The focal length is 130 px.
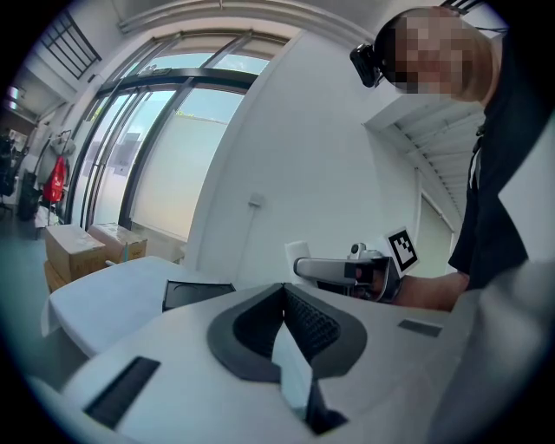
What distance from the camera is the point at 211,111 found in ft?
3.65

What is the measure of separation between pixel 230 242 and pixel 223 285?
0.40m

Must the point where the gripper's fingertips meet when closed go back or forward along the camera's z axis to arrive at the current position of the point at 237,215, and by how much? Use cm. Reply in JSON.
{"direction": "forward", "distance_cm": 74.3}

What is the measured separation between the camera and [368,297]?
148mm

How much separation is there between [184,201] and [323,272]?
4.520 feet

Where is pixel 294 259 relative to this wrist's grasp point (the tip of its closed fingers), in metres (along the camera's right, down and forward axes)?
(0.013, 0.002, 0.072)

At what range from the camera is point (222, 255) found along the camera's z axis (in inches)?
32.67

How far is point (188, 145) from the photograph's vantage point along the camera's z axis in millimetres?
1078

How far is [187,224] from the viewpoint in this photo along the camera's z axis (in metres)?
1.11

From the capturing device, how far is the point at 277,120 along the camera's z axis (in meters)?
0.90

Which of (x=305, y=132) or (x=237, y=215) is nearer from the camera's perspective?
(x=237, y=215)

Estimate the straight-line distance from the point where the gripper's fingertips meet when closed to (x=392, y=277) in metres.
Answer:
0.14

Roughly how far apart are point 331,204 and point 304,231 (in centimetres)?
30.8

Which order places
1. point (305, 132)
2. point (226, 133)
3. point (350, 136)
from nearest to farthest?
point (226, 133), point (305, 132), point (350, 136)

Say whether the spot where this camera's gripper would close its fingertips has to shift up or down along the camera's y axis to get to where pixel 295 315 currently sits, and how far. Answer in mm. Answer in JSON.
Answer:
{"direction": "down", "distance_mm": 19}

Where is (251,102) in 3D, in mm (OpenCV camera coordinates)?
(-235, -981, 853)

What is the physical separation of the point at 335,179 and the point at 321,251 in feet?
1.93

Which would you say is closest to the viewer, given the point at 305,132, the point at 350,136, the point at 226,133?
the point at 226,133

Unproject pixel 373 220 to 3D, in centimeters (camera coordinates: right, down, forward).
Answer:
(87.5, -0.3, 107.1)

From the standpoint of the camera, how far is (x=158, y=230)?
104.5 cm

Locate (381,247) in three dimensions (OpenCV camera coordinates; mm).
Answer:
(146, 38, 157)

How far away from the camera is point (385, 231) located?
1.11 m

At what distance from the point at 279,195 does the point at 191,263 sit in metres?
0.77

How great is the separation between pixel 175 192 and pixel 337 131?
64.75 inches

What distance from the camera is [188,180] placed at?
109.4 cm

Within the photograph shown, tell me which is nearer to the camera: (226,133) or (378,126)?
(226,133)

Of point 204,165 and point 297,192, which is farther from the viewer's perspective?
point 204,165
